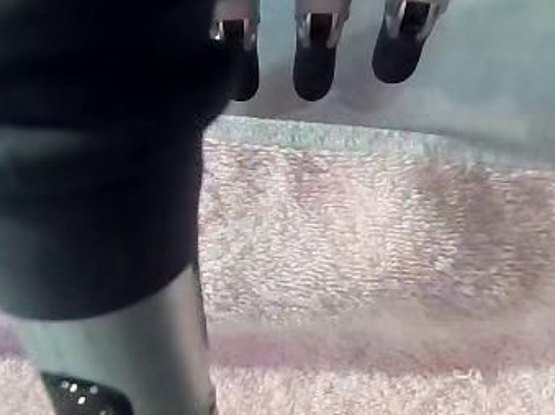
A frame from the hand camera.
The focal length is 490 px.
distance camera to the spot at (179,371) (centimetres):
7.5
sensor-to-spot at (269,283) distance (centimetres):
16.4
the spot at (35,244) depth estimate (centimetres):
5.9
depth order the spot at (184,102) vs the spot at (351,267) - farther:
spot at (351,267)
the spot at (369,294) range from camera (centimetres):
16.8
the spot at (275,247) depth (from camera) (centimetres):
16.3
